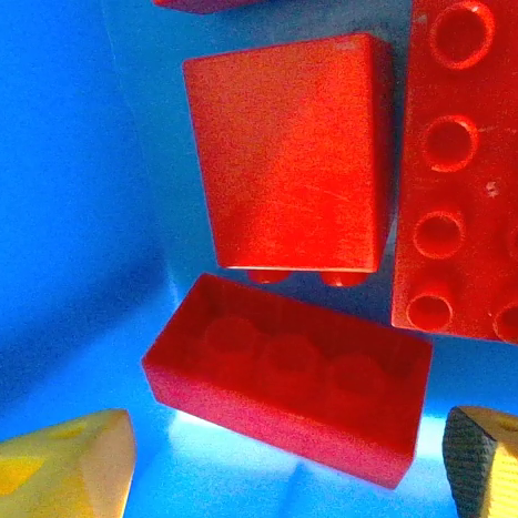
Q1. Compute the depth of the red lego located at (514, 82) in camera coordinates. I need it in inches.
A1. 2.6 inches.

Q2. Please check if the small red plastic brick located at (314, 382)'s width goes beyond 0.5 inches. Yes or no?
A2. Yes.

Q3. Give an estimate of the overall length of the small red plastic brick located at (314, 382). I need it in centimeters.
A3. 5.8 centimeters.

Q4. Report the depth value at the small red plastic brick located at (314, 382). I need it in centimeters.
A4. 8.8 centimeters.

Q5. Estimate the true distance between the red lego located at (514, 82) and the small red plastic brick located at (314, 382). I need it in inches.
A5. 2.5 inches.

